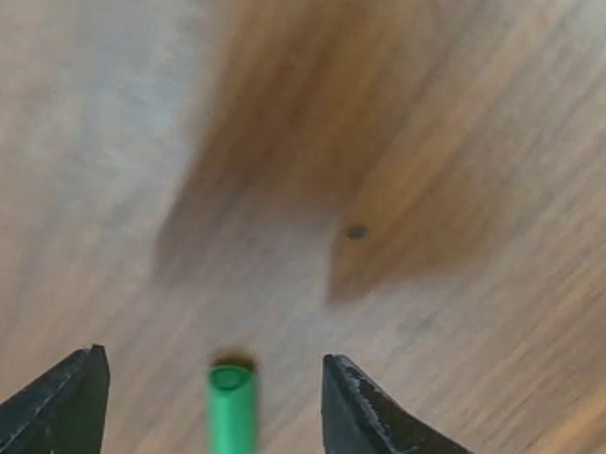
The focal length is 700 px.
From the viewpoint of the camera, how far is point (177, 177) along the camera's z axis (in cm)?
15.1

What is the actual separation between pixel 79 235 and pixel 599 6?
0.386ft

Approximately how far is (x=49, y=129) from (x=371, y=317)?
0.084 meters

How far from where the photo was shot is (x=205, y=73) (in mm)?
139

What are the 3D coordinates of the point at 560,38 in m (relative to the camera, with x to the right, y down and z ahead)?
(0.046, -0.034, 0.130)

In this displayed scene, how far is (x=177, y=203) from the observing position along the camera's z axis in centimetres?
15.4

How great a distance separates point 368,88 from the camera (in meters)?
0.138

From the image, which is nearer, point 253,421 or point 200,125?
point 200,125

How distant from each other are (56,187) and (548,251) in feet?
0.358

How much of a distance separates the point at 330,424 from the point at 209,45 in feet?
0.248

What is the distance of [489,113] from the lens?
0.138 metres

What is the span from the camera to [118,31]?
13.7 cm

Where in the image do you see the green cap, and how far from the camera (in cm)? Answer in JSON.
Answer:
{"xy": [232, 424], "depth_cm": 17.2}

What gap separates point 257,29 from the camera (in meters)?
0.134

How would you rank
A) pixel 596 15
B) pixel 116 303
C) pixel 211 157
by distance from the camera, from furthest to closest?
pixel 116 303
pixel 211 157
pixel 596 15

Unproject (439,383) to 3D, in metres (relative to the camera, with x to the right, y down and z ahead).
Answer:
(0.033, 0.038, 0.170)

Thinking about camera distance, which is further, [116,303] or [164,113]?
[116,303]

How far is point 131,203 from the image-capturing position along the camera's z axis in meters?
0.155
